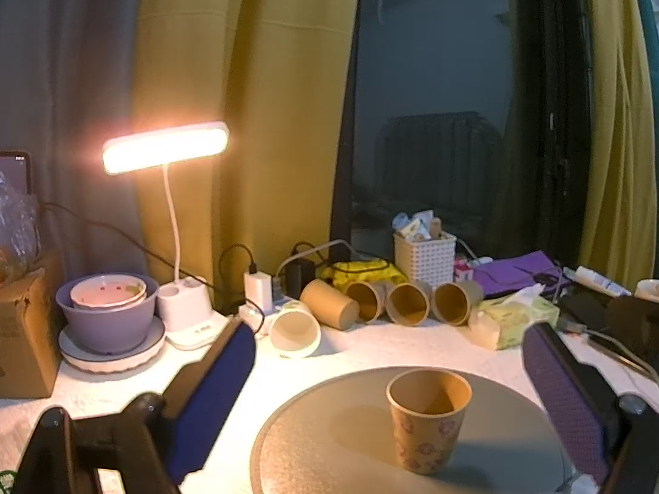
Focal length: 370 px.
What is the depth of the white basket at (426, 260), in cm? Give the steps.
Physical size ~ 11.8 cm
Opposite edges: (395, 261), (454, 259)
Apparent size = sqrt((454 - 395)**2 + (261 - 259)**2) = 59 px
Distance = focal length * physical size / apparent size = 370 * 11.8 / 59 = 74.0 cm
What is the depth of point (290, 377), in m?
0.444
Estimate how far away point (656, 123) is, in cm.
101.9
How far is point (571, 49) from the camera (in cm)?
111.1
